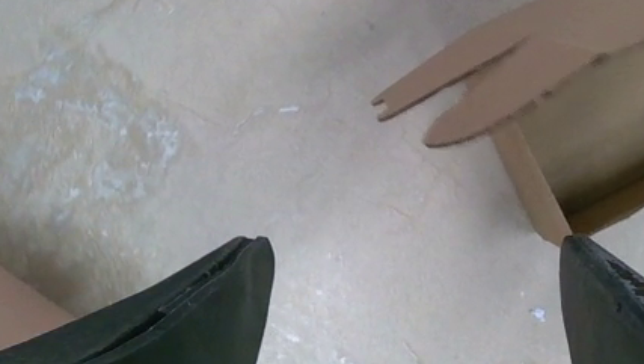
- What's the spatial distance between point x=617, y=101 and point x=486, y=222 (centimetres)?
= 8.5
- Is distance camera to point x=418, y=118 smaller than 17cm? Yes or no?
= No.
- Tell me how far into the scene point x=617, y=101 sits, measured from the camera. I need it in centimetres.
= 28.6
